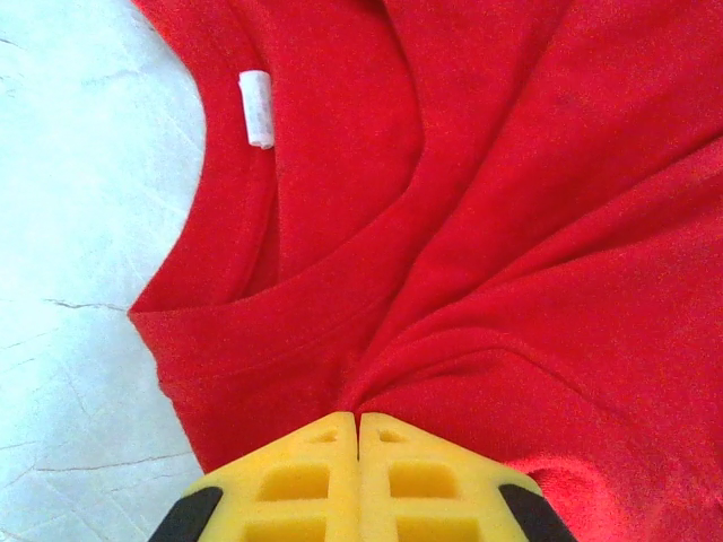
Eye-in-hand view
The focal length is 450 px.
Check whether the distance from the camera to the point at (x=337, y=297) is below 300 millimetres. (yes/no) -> Yes
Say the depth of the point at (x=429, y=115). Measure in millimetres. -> Around 156 millimetres
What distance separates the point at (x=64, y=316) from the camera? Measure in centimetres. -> Around 14.8 centimetres
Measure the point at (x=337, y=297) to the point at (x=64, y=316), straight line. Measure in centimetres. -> Around 9.2 centimetres
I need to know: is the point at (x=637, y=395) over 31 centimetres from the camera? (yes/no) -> No
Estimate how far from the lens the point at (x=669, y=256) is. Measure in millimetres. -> Around 137 millimetres
